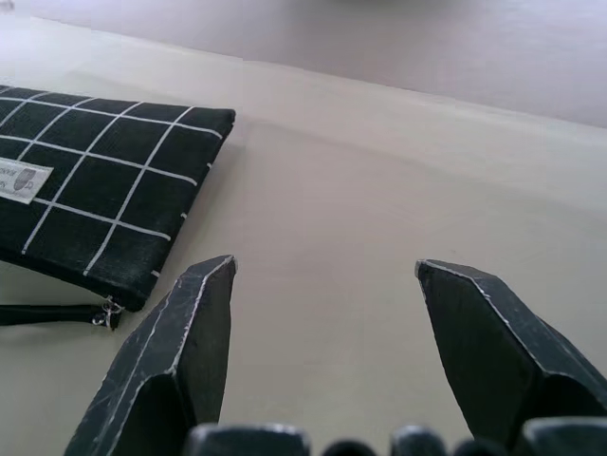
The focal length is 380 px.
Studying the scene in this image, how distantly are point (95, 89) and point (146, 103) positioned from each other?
0.07 meters

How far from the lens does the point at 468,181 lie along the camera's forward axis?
7.92 inches

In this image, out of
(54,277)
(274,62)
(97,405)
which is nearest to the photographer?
(97,405)

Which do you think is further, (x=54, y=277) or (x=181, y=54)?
(x=181, y=54)

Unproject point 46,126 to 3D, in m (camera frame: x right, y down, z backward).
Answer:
(-0.164, -0.066, -0.240)

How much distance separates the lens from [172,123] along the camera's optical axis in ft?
0.75

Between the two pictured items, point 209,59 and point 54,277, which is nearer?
point 54,277

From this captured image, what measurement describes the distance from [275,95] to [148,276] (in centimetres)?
14.9

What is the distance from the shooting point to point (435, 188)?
0.659ft

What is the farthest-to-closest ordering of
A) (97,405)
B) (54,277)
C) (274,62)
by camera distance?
1. (274,62)
2. (54,277)
3. (97,405)

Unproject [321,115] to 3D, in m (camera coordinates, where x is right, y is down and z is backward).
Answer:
(0.014, -0.073, -0.243)

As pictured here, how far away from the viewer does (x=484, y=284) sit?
2.91 inches

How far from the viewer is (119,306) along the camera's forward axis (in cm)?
18.4

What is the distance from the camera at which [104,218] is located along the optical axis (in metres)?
0.20

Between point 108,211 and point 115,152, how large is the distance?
0.04 meters

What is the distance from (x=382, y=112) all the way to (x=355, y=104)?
19 millimetres

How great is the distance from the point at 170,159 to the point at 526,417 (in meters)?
0.20

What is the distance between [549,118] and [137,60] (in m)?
0.30

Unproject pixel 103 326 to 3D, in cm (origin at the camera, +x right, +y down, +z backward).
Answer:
(-9.7, 4.9, -18.4)

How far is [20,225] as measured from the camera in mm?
202

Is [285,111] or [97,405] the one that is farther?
[285,111]

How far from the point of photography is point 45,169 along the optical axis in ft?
0.72

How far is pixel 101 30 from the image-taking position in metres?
0.34
